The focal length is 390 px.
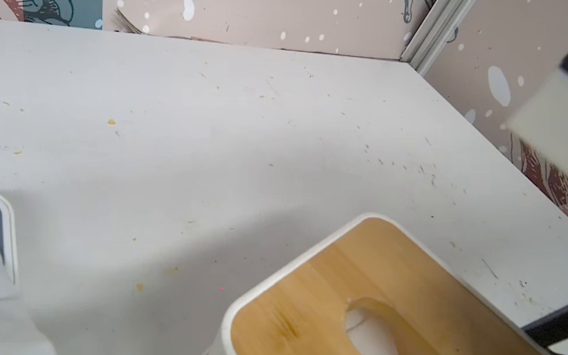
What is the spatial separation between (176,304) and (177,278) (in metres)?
0.019

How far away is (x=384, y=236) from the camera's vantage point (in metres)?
0.193

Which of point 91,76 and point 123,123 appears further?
point 91,76

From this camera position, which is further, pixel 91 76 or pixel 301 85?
pixel 301 85

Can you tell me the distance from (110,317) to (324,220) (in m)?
0.208

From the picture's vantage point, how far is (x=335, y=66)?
62.4 cm

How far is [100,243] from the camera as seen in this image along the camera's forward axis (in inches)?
10.01

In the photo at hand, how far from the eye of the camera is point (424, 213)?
447 mm

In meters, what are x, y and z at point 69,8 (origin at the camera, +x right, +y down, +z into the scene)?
(-0.257, -0.188, 0.439)

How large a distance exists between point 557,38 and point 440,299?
616 mm

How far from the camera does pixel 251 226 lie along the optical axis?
327 millimetres

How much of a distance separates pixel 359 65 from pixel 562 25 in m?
0.279

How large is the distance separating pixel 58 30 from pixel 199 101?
0.172 meters

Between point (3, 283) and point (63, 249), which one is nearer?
point (3, 283)

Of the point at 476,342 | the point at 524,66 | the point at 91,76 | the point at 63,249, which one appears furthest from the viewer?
the point at 524,66

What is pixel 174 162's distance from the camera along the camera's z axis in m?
0.339

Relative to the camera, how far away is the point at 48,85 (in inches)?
13.29

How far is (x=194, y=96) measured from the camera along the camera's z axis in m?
0.420

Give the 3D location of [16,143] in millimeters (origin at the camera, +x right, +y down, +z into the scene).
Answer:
(-210, -26, 280)

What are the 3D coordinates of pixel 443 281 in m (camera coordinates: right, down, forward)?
(0.068, 0.044, 0.185)

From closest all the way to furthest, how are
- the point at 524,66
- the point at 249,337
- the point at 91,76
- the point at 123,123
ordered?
the point at 249,337 < the point at 123,123 < the point at 91,76 < the point at 524,66

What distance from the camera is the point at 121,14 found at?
0.477 m

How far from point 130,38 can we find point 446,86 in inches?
22.70
